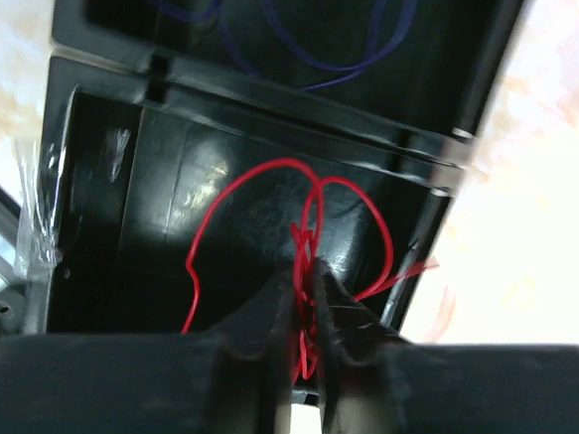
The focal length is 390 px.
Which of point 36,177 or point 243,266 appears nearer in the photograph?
point 36,177

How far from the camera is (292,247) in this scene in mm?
231

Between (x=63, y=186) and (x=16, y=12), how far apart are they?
4.48 inches

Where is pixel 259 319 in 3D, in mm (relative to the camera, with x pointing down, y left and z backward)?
(23, 7, -89)

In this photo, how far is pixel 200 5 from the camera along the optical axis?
7.53 inches

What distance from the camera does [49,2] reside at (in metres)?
0.191

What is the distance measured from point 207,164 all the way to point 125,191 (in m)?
0.046

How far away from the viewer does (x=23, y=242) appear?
0.473ft

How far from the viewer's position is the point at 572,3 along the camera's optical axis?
8.00 inches

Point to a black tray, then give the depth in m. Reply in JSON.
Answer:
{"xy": [168, 189], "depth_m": 0.217}

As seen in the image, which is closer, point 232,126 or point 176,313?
point 232,126

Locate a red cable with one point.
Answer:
[307,213]

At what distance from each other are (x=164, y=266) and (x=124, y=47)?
0.135 metres

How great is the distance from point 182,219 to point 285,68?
101 mm

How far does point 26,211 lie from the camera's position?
14.2cm

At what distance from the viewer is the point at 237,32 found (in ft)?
0.642

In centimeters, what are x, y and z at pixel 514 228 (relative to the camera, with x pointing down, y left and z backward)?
(0.8, -14.3, -24.1)

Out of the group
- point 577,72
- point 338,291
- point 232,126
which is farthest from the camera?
point 577,72

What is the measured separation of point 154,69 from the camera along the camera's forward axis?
128 millimetres
